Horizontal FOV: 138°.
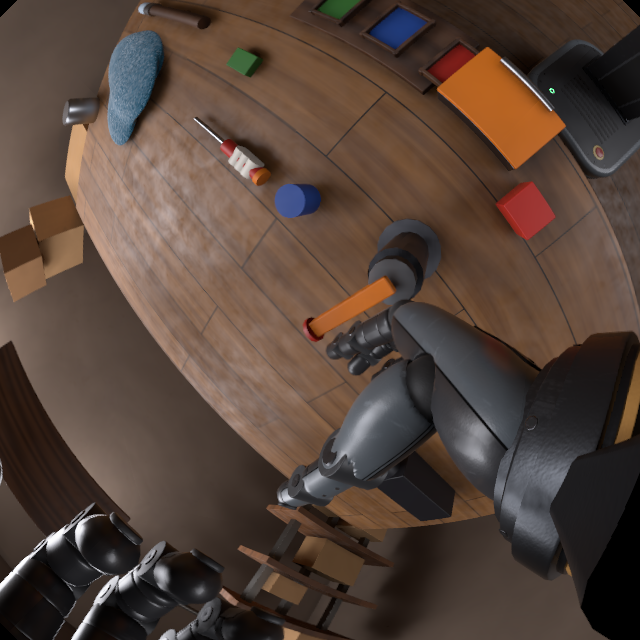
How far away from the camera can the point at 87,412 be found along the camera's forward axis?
124.3cm

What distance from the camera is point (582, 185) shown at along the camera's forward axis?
19.0 cm

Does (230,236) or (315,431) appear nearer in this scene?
(230,236)

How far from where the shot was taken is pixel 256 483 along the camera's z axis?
5.841ft

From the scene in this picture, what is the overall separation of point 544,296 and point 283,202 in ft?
1.288

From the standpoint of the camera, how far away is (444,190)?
28.8cm

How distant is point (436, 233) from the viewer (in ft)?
1.045

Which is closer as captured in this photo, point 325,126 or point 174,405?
point 325,126

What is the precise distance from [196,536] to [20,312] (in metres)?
2.139

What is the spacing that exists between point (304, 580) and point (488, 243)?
1499 millimetres

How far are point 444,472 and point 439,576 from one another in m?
1.497

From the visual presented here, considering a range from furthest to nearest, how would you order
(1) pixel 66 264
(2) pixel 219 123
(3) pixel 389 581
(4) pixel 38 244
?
(3) pixel 389 581, (1) pixel 66 264, (4) pixel 38 244, (2) pixel 219 123

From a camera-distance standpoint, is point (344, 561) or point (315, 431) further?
point (344, 561)

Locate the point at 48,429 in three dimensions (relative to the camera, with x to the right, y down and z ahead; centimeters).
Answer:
(-103.5, 41.8, 56.5)

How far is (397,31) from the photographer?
184mm

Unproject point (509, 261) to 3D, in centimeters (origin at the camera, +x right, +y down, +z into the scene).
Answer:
(25.4, -7.8, 28.7)

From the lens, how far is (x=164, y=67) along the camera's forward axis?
332mm

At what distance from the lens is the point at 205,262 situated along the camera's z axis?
1.713ft

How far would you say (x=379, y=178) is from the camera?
0.317 metres

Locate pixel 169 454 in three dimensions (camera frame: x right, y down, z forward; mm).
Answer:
(-1064, 951, 1501)

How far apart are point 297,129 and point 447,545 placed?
2.251 metres

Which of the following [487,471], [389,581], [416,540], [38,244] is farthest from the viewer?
[416,540]

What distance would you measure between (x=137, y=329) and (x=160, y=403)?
0.644 m
